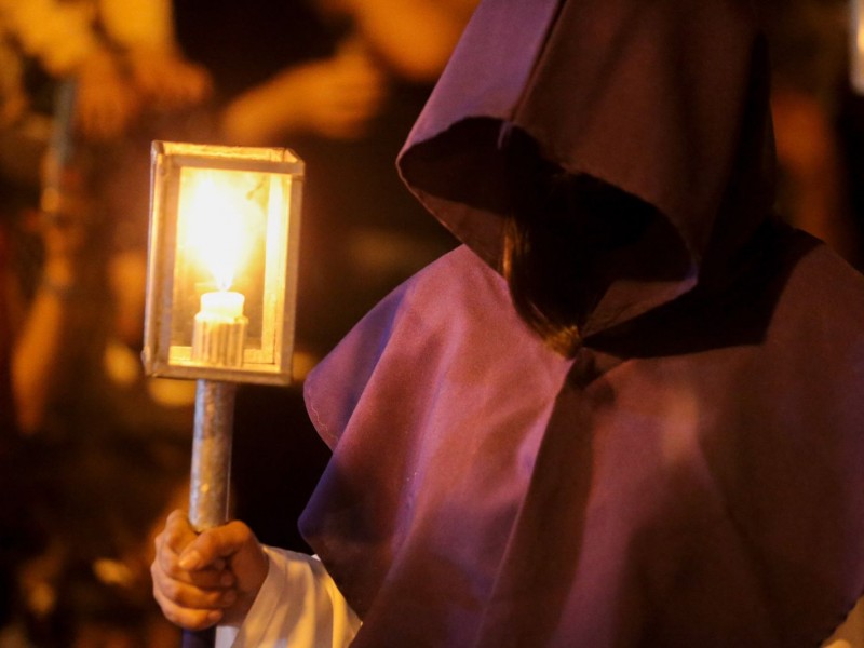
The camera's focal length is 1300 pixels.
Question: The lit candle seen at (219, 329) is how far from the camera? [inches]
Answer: 43.4

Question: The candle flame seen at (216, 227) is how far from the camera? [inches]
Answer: 45.4

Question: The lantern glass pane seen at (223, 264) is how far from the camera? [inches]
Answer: 44.9

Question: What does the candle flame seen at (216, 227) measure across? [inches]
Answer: 2.0

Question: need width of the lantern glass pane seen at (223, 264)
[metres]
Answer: 0.128

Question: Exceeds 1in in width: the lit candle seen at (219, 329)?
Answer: Yep

